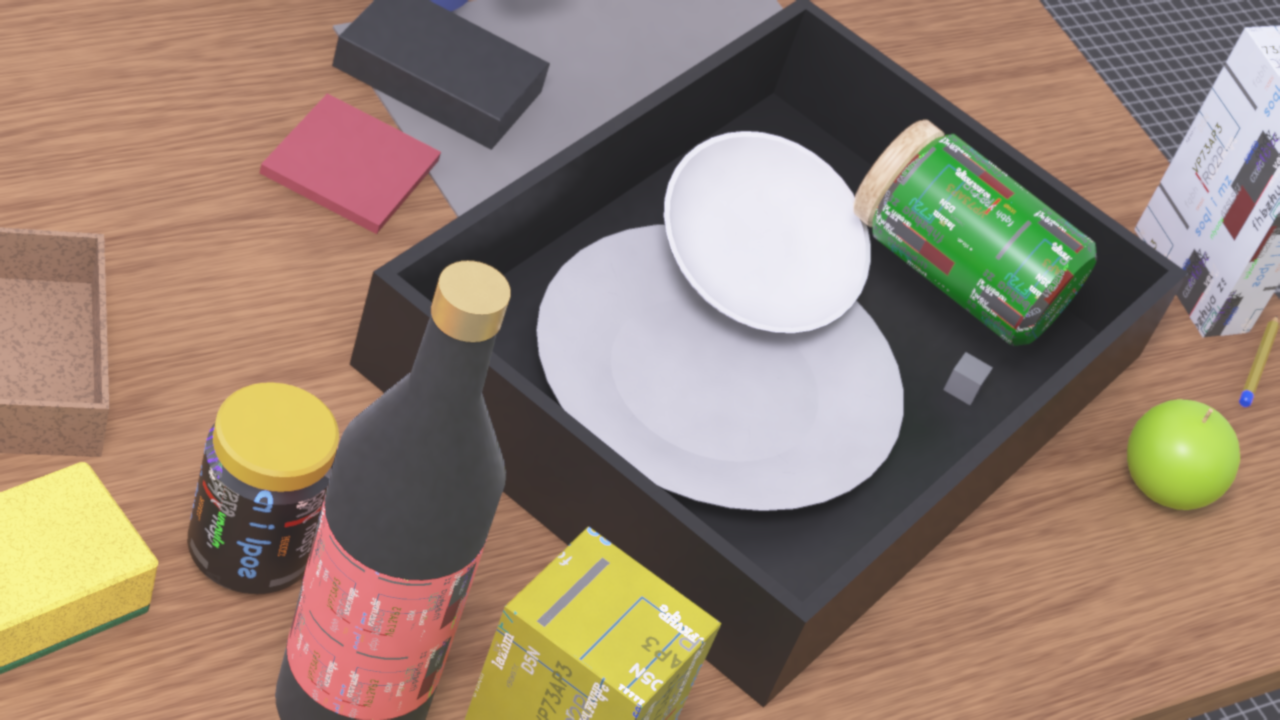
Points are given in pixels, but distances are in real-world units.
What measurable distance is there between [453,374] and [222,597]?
28.0cm

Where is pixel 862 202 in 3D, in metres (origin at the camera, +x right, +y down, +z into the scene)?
(0.130, -0.092, 1.508)

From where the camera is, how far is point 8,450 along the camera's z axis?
133.1cm

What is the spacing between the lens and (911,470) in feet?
4.86

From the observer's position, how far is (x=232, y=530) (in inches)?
50.06

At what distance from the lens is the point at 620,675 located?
46.53 inches

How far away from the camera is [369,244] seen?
1500 mm

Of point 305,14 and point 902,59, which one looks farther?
point 902,59

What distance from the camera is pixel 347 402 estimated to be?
141.5 cm

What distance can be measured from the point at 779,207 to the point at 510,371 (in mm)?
269

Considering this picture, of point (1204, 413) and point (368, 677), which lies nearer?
point (368, 677)

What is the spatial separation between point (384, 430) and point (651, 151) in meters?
0.49

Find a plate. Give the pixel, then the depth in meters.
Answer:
(714, 382), 1.483 meters

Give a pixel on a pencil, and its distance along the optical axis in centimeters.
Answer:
(1259, 363), 161.7 centimeters

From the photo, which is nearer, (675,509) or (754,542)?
(675,509)

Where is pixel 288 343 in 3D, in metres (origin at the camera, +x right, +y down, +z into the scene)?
(-0.195, -0.009, 1.433)

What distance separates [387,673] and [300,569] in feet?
0.41

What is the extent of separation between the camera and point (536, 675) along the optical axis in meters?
1.21

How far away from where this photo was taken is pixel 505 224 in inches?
57.40
